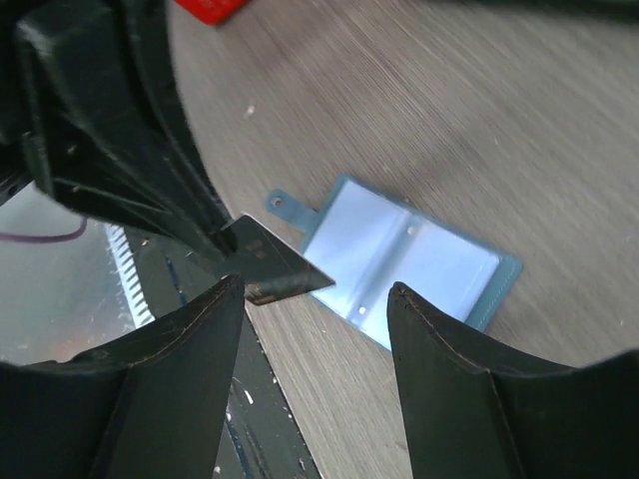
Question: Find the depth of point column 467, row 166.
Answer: Approximately 294 mm

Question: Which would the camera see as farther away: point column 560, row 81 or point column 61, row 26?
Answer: Point column 560, row 81

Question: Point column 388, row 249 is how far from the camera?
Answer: Approximately 298 mm

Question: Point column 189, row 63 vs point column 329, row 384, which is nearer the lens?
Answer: Point column 329, row 384

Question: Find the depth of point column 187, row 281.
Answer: Approximately 391 mm

